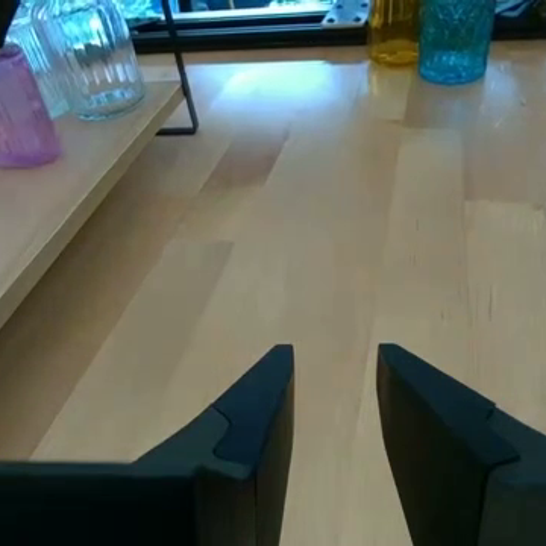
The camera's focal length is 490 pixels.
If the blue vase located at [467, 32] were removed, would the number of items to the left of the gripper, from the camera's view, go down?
no
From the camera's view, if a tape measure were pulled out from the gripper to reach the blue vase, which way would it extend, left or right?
right
